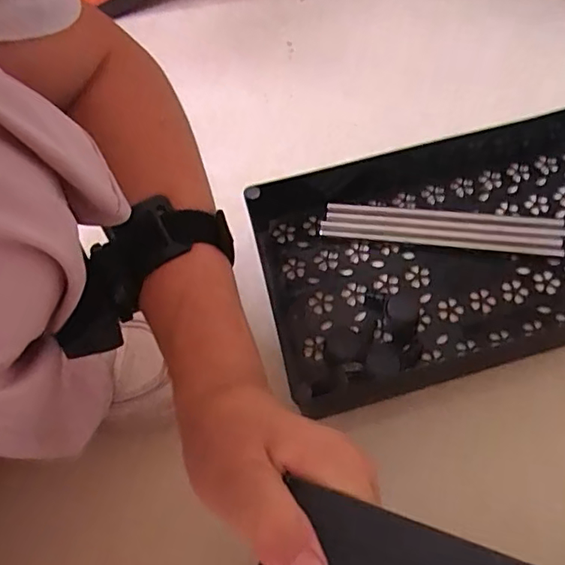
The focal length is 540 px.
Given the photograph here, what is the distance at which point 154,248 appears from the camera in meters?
0.292

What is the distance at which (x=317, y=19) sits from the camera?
30.25 inches

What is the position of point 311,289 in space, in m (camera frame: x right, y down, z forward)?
(0.030, 0.006, 0.551)

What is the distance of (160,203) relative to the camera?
0.971 feet

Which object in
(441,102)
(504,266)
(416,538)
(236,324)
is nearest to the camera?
(416,538)

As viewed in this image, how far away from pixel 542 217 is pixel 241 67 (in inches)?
17.65

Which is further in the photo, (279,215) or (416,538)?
(279,215)

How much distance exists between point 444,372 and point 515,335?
0.258 feet

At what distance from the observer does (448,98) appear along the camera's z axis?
65.7cm

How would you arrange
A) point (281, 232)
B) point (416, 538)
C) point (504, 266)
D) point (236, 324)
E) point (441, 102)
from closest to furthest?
point (416, 538)
point (236, 324)
point (504, 266)
point (281, 232)
point (441, 102)

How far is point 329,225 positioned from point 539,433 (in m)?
0.281

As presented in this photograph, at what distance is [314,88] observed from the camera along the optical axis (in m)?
0.699

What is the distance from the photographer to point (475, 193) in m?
0.581

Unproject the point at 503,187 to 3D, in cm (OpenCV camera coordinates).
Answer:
(24.6, -10.6, 57.8)

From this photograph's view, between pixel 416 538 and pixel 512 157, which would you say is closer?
pixel 416 538

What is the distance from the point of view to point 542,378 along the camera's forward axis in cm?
47.7

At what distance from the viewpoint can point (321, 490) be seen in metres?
0.213

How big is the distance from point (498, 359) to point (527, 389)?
35mm

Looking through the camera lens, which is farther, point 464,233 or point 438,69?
point 438,69

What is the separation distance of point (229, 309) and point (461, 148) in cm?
44.4

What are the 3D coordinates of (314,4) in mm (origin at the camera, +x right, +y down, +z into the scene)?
(47, -413, 773)

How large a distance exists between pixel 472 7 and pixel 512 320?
478 mm

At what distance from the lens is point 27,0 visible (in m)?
0.248
